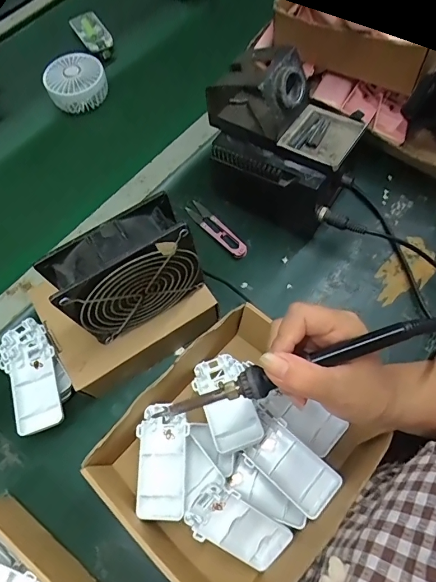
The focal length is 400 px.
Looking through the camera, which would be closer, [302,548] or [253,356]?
[302,548]

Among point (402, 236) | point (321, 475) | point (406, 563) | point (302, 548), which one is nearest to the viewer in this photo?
point (406, 563)

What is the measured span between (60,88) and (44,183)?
16.9cm

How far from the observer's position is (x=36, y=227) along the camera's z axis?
53.6 centimetres

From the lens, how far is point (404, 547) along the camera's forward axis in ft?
0.800

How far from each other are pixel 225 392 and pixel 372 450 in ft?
0.545

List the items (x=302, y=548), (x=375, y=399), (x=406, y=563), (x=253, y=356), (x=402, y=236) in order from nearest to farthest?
1. (x=406, y=563)
2. (x=375, y=399)
3. (x=302, y=548)
4. (x=253, y=356)
5. (x=402, y=236)

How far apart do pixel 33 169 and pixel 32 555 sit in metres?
0.435

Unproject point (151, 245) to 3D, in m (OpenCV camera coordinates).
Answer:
(-0.051, -0.035, 0.309)

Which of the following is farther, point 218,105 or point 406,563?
point 218,105

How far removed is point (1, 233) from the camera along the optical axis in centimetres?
52.9

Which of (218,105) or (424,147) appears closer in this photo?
(218,105)

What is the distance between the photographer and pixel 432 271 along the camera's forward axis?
0.456 metres

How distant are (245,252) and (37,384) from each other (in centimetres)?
27.1

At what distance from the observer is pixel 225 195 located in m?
0.507

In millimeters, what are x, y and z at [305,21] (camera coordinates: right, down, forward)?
(124, -383, 572)

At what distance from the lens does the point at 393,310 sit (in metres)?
0.455

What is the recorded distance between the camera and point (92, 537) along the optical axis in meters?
0.381

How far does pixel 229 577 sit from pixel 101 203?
44.7 cm

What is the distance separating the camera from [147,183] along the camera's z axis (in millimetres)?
553

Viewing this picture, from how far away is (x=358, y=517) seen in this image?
0.311 m

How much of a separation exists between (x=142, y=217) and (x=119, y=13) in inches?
22.58

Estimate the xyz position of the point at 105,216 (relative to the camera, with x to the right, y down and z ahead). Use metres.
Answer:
(-0.150, -0.099, 0.534)
